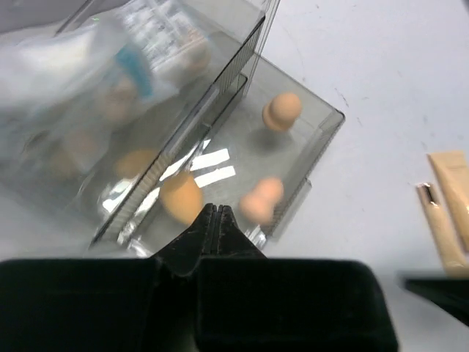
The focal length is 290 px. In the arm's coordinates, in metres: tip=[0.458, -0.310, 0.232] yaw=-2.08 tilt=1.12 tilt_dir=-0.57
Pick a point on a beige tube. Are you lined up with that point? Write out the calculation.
Beige tube: at (450, 166)
Where the gripper would land if it went straight down: (205, 232)
Offset right in the image ≈ 0.341 m
Offset up in the image ≈ 0.092 m
Image right, in the arm's axes = (cos(yaw), sin(yaw)) = (cos(-2.08), sin(-2.08)) = (-0.487, -0.873)
Image up, in the arm's axes = (-sin(yaw), cos(yaw)) = (0.873, -0.487)
Move = offset right × image right + offset up × image up = 0.341 × (-0.487, -0.873) + 0.092 × (0.873, -0.487) = (-0.086, -0.342) m
New position = tip + move = (0.458, -0.310) + (-0.086, -0.342) = (0.372, -0.652) m
Distance to move = √((-0.086)² + (-0.342)²) = 0.353 m
Lined up (within 0.02 m)? 0.353 ≥ 0.02, so no
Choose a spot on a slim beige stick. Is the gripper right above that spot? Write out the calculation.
Slim beige stick: at (453, 259)
Where the gripper would land if it went straight down: (205, 232)
Offset right in the image ≈ 0.327 m
Offset up in the image ≈ -0.035 m
Image right, in the arm's axes = (cos(yaw), sin(yaw)) = (cos(-2.08), sin(-2.08)) = (-0.487, -0.873)
Image up, in the arm's axes = (-sin(yaw), cos(yaw)) = (0.873, -0.487)
Move = offset right × image right + offset up × image up = 0.327 × (-0.487, -0.873) + (-0.035) × (0.873, -0.487) = (-0.190, -0.268) m
New position = tip + move = (0.458, -0.310) + (-0.190, -0.268) = (0.268, -0.578) m
Distance to move = √((-0.190)² + (-0.268)²) = 0.329 m
Lined up (within 0.02 m)? 0.329 ≥ 0.02, so no
